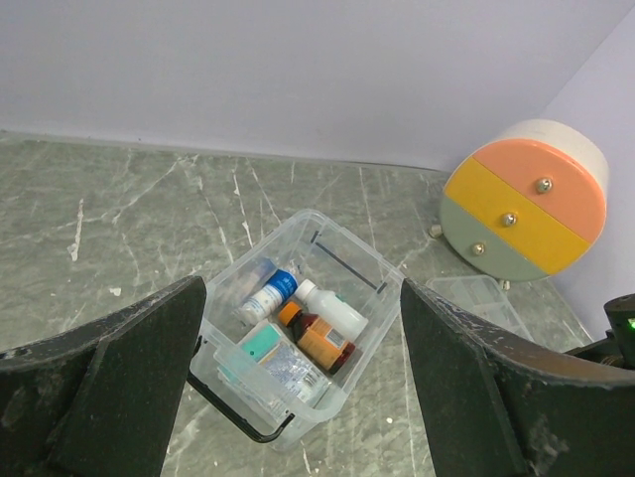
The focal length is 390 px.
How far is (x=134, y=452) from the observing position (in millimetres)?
96

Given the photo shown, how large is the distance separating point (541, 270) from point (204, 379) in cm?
53.9

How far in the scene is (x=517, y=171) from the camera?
0.588 meters

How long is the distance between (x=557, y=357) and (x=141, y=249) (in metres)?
0.510

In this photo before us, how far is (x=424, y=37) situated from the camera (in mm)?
648

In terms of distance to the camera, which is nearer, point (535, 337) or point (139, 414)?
point (139, 414)

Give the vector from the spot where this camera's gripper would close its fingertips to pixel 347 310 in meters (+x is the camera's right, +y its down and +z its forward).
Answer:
(0.039, 0.070, 0.350)

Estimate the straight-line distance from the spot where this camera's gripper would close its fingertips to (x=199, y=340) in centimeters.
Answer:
24.2

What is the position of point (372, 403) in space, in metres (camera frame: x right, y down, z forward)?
(0.069, 0.201, 0.477)

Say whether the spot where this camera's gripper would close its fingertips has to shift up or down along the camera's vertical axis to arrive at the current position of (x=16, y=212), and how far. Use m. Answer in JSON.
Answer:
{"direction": "up", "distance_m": 0.055}

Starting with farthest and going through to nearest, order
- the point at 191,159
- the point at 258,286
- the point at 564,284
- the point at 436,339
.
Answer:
the point at 564,284
the point at 191,159
the point at 258,286
the point at 436,339

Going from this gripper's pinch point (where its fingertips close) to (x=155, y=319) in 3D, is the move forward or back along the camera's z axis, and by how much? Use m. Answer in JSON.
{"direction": "back", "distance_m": 0.042}

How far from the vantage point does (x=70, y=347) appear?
0.080 m

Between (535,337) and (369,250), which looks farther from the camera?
(535,337)

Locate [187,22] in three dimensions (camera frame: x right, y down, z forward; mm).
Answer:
(-178, -301, 530)

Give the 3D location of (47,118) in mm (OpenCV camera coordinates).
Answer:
(-405, -183, 577)

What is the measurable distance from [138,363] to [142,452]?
0.024 meters

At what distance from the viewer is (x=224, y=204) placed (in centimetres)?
60.9

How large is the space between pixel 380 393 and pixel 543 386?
18.33 inches

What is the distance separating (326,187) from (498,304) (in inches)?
14.62

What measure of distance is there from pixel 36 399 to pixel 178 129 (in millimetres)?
658

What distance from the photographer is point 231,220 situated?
59.4 centimetres

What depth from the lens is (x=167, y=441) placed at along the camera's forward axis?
0.386ft

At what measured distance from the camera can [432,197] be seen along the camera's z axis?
835 millimetres

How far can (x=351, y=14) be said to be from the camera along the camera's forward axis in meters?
0.584

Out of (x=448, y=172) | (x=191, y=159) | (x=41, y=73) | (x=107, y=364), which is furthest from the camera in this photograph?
(x=448, y=172)

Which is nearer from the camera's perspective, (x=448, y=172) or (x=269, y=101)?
(x=269, y=101)
